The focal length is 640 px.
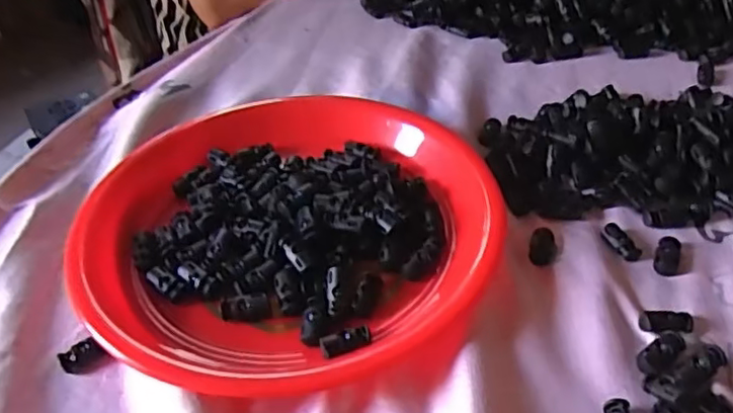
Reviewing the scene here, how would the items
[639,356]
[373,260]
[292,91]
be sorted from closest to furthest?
[639,356] < [373,260] < [292,91]

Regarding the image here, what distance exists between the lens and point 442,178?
444 mm

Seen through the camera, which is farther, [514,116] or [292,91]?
[292,91]

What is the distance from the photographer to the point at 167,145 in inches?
17.59

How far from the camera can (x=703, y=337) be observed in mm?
344

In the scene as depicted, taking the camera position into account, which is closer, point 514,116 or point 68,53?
point 514,116

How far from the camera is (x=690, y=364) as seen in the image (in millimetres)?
323

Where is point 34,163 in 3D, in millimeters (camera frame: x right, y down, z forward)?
(-237, -31, 467)

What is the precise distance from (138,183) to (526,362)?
0.271 metres

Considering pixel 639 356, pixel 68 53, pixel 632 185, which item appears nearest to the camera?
pixel 639 356

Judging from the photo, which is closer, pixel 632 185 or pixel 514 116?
pixel 632 185

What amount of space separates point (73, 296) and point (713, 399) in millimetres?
340

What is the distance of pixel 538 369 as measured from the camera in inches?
13.06

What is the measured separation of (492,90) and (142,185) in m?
0.291

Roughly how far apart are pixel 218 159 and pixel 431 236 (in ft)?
0.556

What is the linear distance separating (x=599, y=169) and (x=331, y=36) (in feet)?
0.989

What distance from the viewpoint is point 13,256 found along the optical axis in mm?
395

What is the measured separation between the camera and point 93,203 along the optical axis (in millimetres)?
403

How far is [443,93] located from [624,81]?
6.18 inches

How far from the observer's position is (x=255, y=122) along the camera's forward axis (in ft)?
1.557

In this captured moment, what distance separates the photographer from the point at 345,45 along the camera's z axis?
610 mm

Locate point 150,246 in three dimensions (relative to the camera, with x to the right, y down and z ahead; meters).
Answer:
(-0.134, 0.025, 0.404)

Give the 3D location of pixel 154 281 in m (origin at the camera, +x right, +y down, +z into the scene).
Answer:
(-0.124, 0.044, 0.379)
